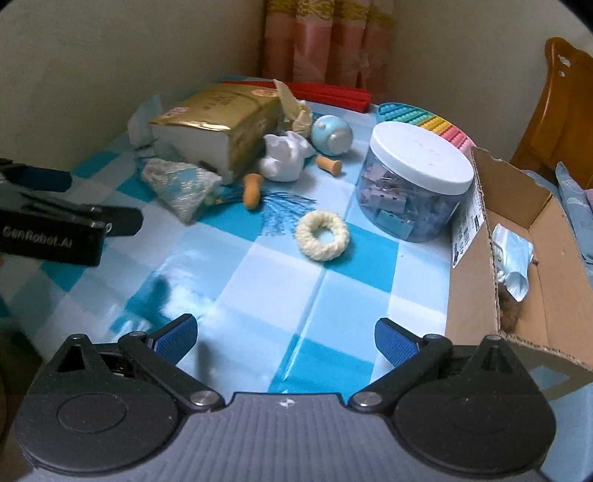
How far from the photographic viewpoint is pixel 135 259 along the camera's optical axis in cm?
19.3

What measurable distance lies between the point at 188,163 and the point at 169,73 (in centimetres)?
27.1

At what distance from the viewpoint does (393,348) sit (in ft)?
0.363

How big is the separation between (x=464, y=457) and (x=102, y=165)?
0.387 m

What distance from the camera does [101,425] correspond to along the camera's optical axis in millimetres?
39

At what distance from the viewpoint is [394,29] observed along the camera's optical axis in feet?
2.430

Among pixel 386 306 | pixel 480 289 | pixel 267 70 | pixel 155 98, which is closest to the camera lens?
pixel 480 289

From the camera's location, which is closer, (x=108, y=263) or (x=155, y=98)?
(x=108, y=263)

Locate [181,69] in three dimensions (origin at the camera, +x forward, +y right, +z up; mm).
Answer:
(376, -184, 323)

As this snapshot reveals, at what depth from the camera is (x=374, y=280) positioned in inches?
7.93

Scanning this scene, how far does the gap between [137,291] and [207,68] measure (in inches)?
18.67

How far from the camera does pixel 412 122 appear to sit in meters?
0.401

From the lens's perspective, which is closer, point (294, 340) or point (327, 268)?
point (294, 340)

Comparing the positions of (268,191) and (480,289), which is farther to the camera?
(268,191)

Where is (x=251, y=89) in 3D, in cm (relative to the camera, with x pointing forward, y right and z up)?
(27.8, -4.1, 19.2)

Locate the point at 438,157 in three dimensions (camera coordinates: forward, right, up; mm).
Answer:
(198, 128, 83)

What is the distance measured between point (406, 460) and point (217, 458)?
0.111 ft

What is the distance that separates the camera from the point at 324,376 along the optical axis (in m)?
0.153

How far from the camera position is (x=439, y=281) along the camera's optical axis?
206 millimetres

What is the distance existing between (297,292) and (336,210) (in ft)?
0.316

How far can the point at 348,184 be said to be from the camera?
10.80 inches

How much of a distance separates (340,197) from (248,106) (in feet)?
0.421

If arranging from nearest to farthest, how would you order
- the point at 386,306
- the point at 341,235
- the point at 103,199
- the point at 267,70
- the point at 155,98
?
the point at 386,306 < the point at 341,235 < the point at 103,199 < the point at 155,98 < the point at 267,70
